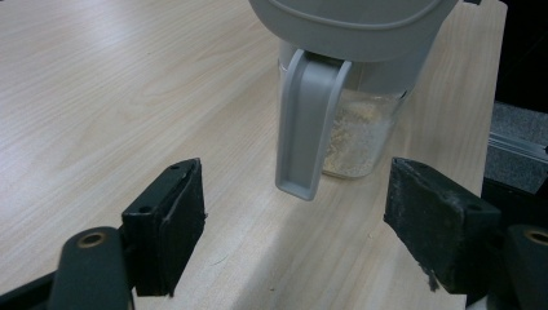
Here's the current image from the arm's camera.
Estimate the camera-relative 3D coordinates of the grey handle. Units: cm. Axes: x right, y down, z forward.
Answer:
1.7, -3.2, 11.0
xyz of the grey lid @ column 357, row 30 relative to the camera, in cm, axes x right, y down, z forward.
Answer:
2.8, -4.3, 9.5
